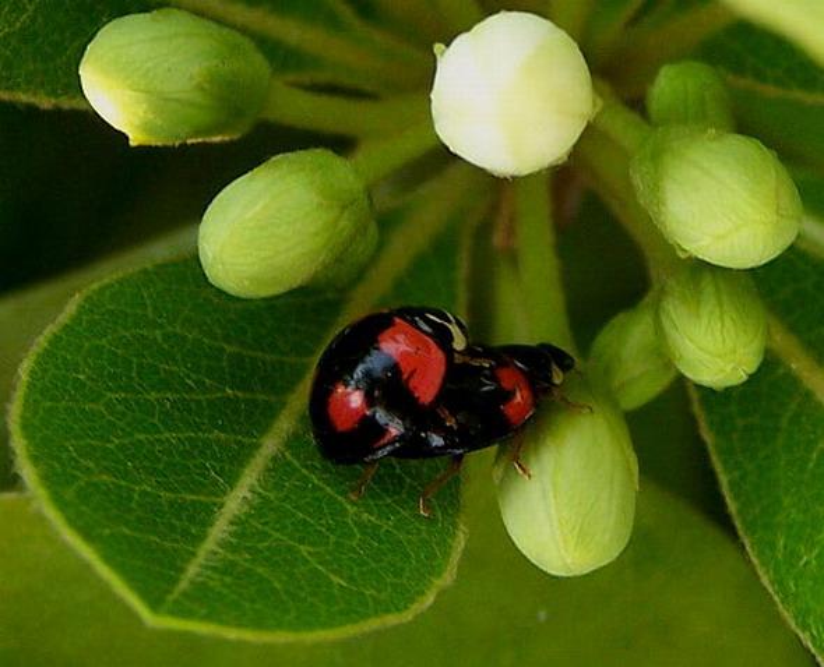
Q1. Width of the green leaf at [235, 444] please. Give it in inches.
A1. 0.6 inches

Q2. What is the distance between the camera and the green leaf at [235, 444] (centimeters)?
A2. 9.4 centimeters

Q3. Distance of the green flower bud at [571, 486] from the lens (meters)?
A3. 0.090 meters

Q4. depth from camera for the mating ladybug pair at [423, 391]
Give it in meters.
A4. 0.090 meters

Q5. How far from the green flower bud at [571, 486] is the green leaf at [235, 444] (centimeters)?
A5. 1.2 centimeters

